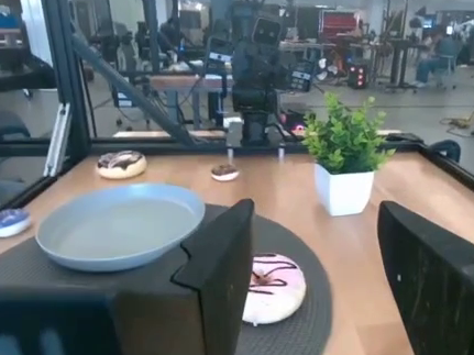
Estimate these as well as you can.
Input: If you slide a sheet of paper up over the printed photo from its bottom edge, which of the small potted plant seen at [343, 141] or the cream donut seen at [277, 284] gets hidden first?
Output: the cream donut
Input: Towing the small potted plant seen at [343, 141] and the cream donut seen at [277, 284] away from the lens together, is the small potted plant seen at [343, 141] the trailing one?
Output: no
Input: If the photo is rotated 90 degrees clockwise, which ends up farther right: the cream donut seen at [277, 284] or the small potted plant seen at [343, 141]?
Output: the small potted plant
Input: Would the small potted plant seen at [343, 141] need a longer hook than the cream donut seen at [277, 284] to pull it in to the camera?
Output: yes
